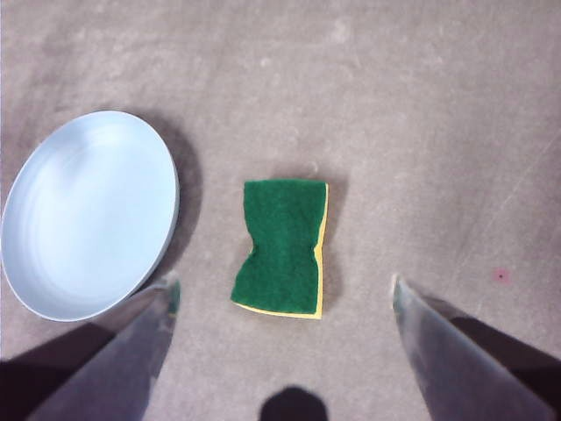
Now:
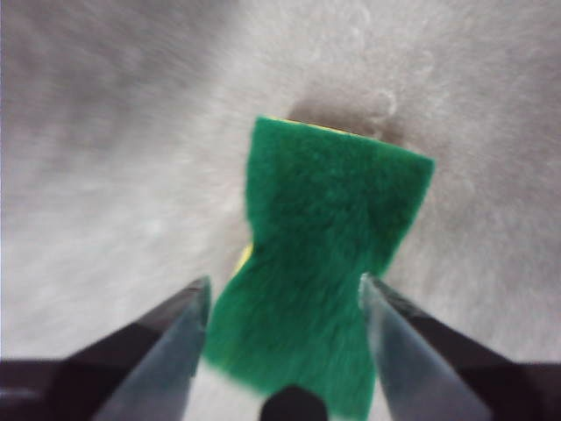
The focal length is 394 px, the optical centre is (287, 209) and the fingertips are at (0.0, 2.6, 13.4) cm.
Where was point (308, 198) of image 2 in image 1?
[270, 210]
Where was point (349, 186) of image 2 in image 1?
[288, 201]
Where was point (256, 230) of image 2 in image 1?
[252, 235]
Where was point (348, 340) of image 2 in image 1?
[300, 272]
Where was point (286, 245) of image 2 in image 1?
[264, 236]
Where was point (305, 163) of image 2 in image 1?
[267, 196]
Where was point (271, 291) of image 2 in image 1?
[260, 260]
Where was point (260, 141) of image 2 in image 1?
[247, 192]
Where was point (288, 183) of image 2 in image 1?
[262, 206]
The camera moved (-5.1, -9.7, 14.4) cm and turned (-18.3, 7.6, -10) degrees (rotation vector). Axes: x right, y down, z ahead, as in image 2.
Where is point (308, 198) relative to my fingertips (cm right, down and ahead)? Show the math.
In image 1: (270, 210)
Lens distortion: small
With the camera's turn undone = (270, 210) rotated by (18.3, -7.6, 10) degrees = (226, 71)
Shift in y = 71 - 198 = -127 px
Pixels from centre = 71 - 209 = -138 px
Depth = (focal length * move down - pixels from centre * move ahead) / shift = (394 * (-9.7) - (-138) * 14.4) / (-127) = (-3821.8 - (-1987.2)) / (-127) = -1834.6 / (-127) = 14.4 cm
Right of the camera = (x - centre x) * depth / focal length = (308 - 287) * 14.4 / 394 = 0.8 cm
Down from the camera = (y - centre y) * depth / focal length = (198 - 209) * 14.4 / 394 = -0.4 cm
Offset = (right, down, depth) - fingertips = (0.8, -0.4, 14.4) - (0.0, 2.6, 13.4) = (0.8, -3.0, 1.0) cm
Between the fingers? no
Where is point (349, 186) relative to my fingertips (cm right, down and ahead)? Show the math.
In image 1: (288, 201)
Lens distortion: small
With the camera's turn undone = (288, 201) rotated by (18.3, -7.6, 10) degrees = (247, 65)
Shift in y = 65 - 186 = -121 px
Pixels from centre = 65 - 209 = -144 px
Depth = (focal length * move down - pixels from centre * move ahead) / shift = (394 * (-9.7) - (-144) * 14.4) / (-121) = (-3821.8 - (-2073.6)) / (-121) = -1748.2 / (-121) = 14.4 cm
Right of the camera = (x - centre x) * depth / focal length = (349 - 287) * 14.4 / 394 = 2.3 cm
Down from the camera = (y - centre y) * depth / focal length = (186 - 209) * 14.4 / 394 = -0.8 cm
Offset = (right, down, depth) - fingertips = (2.3, -0.8, 14.4) - (0.0, 2.6, 13.4) = (2.3, -3.4, 1.0) cm
Between the fingers? no
